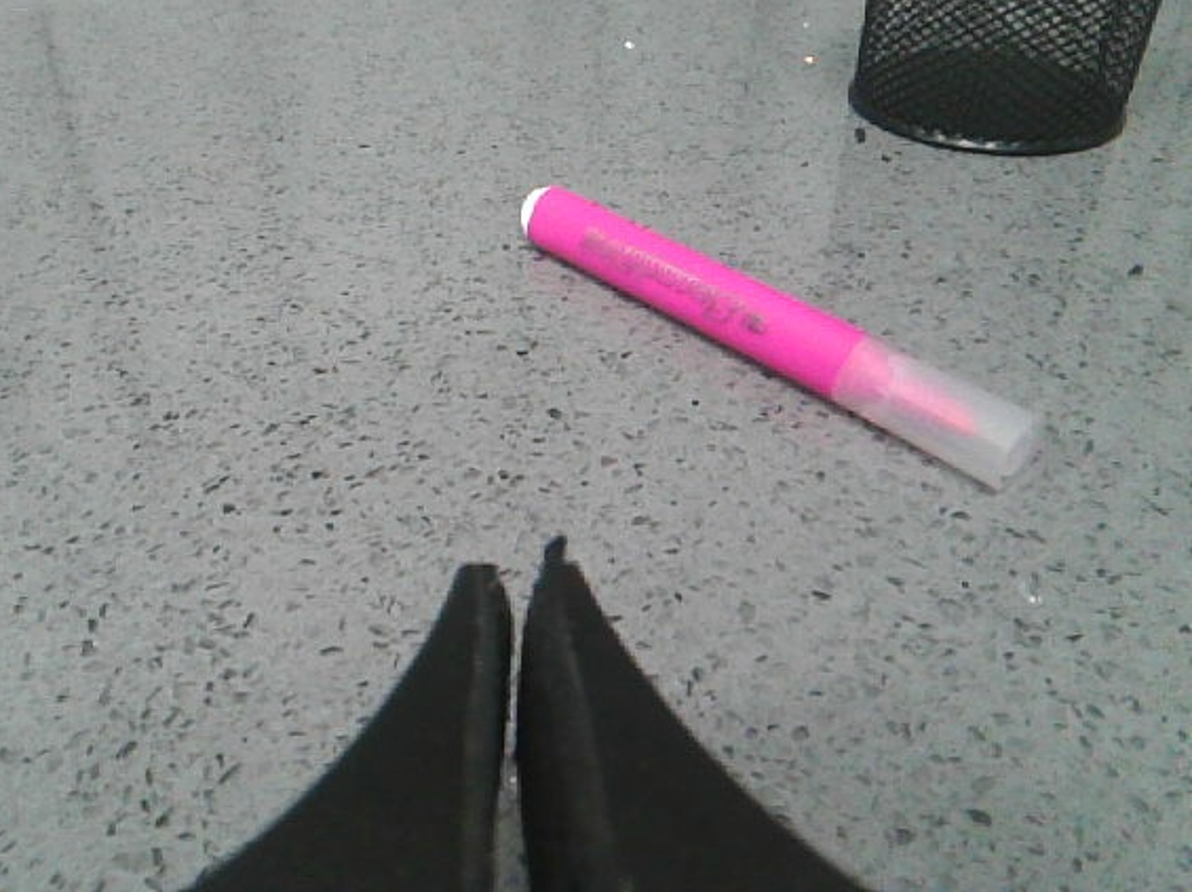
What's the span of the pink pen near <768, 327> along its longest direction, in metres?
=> 0.125 metres
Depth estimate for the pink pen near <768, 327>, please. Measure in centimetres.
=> 21.1 centimetres
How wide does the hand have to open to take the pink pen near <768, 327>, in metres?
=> 0.016 metres
